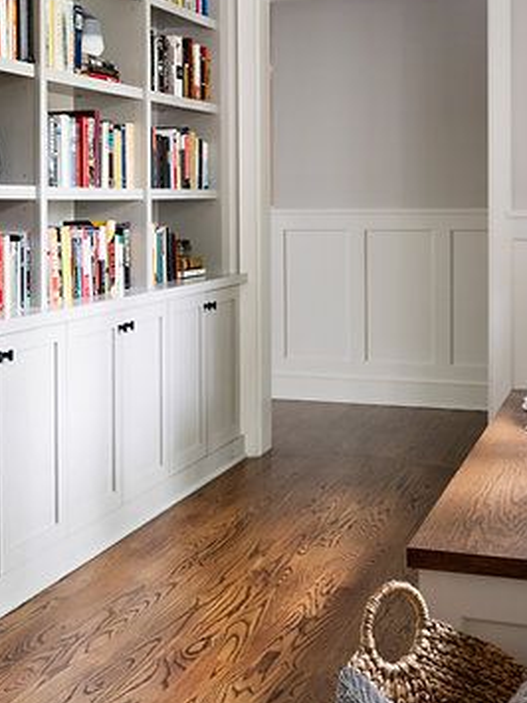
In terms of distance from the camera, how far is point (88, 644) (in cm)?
335

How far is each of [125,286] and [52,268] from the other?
0.73 meters

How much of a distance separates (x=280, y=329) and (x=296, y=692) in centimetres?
439

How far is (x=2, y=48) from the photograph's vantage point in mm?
3610

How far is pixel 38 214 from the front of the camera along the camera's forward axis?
12.5 feet

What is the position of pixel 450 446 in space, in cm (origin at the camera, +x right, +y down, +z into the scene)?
(86, 43, 602)

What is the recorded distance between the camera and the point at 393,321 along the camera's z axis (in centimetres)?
717

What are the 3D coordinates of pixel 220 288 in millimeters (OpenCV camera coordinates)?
(-182, -272, 5289)

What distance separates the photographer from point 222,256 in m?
5.53

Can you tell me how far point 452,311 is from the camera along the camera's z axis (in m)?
7.06

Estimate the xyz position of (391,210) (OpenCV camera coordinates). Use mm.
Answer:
(722, -805, 7102)

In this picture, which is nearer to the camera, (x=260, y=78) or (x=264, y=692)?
(x=264, y=692)

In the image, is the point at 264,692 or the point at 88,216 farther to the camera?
the point at 88,216

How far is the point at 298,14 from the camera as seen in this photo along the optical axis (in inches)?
280

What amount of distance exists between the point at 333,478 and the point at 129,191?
5.20 feet

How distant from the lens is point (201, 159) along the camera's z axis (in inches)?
211

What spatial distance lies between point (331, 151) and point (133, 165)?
2.75 meters

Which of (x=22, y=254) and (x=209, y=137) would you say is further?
(x=209, y=137)

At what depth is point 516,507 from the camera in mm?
2911

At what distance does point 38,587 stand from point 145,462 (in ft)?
3.01

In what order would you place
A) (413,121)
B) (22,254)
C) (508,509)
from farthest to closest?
1. (413,121)
2. (22,254)
3. (508,509)

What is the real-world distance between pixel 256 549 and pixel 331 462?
1.45m

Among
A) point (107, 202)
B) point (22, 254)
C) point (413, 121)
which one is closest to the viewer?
point (22, 254)
